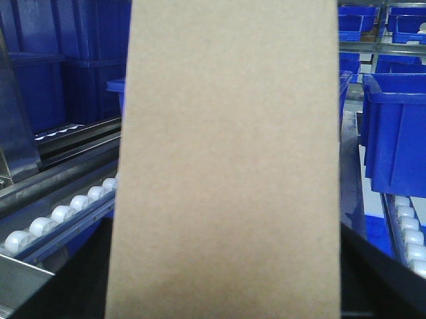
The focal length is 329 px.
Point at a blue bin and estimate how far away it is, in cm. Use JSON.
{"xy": [396, 133], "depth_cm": 49.3}
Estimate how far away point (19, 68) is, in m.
0.688
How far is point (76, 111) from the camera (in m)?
0.774
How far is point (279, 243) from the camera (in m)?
0.080
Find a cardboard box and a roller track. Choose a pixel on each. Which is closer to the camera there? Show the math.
Cardboard box: pixel (229, 160), depth: about 8.2 cm
Roller track: pixel (60, 223), depth: about 46.4 cm
Depths: 8.2 < 46.4
Closer to the camera: cardboard box
